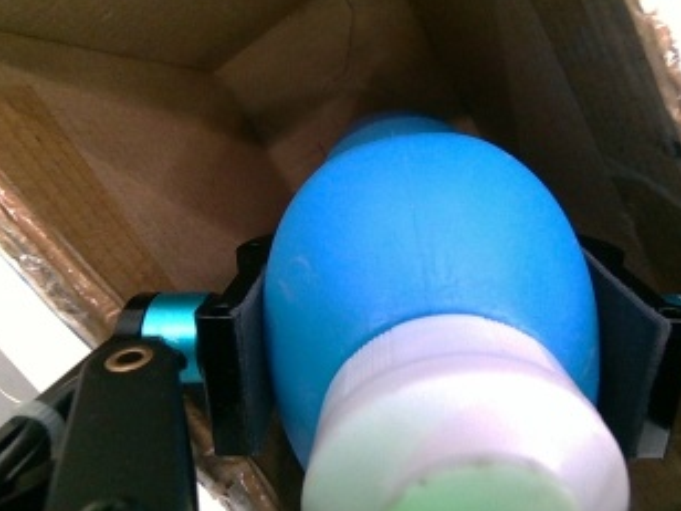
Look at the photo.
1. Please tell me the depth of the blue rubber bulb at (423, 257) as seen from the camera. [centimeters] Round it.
Roughly 7 cm
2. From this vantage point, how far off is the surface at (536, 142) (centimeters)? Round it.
Roughly 13 cm
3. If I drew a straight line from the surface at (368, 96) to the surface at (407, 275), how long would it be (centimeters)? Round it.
Roughly 16 cm
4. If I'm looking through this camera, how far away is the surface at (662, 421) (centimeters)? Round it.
Roughly 7 cm
